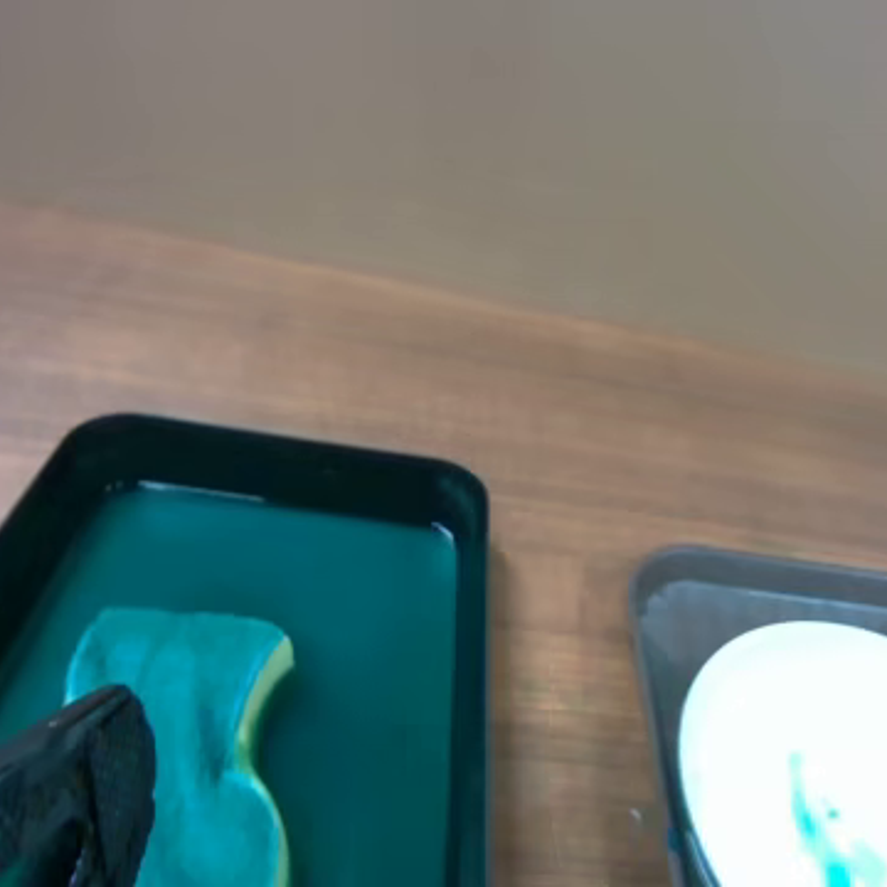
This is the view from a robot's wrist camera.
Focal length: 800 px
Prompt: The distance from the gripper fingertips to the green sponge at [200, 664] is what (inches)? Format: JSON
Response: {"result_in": 8.7}

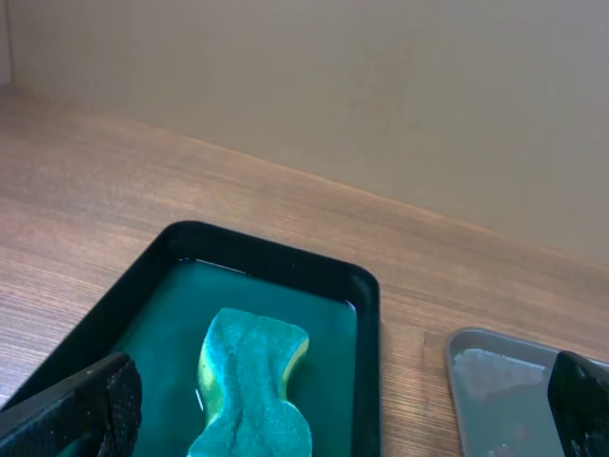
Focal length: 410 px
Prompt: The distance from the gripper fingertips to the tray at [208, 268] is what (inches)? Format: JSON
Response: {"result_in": 11.5}

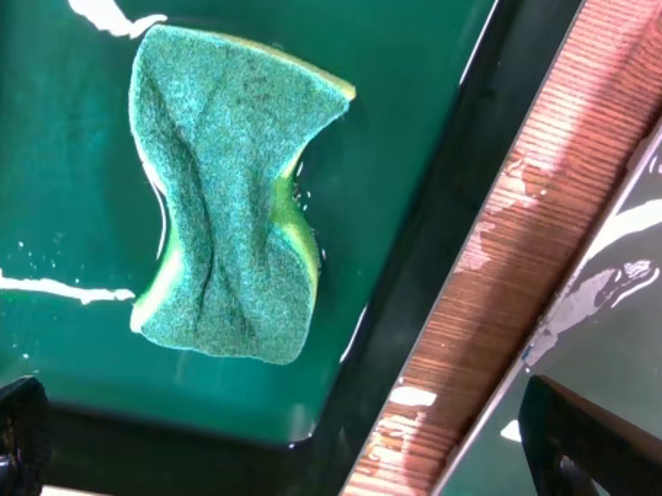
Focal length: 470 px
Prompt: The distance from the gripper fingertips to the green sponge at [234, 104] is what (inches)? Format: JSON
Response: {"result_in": 3.6}

